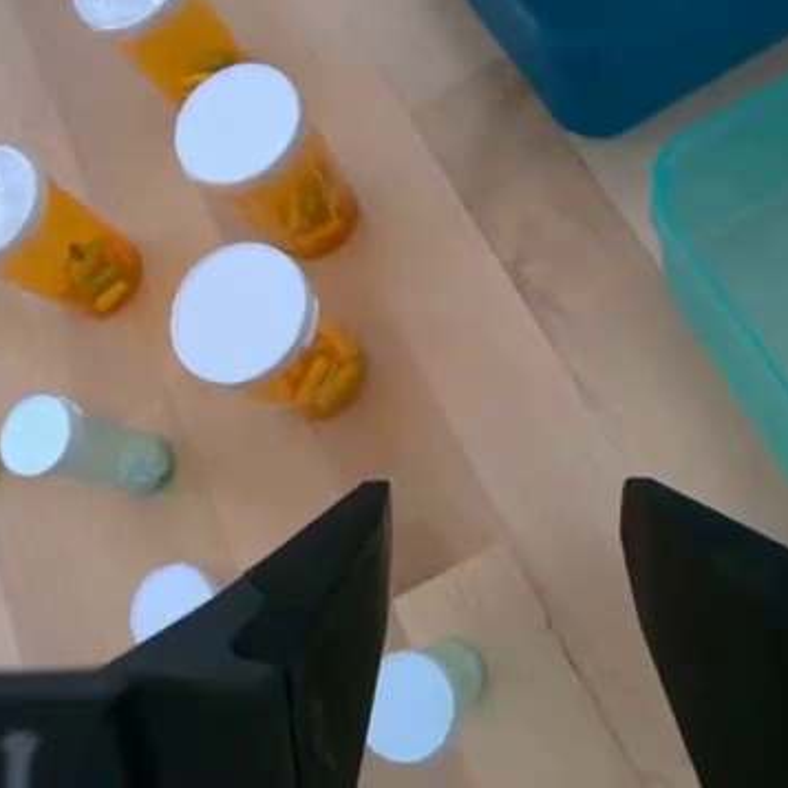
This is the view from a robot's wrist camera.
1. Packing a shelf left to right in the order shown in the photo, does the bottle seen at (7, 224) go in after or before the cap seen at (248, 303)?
before
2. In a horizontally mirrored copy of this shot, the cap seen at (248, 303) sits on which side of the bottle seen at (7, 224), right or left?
left
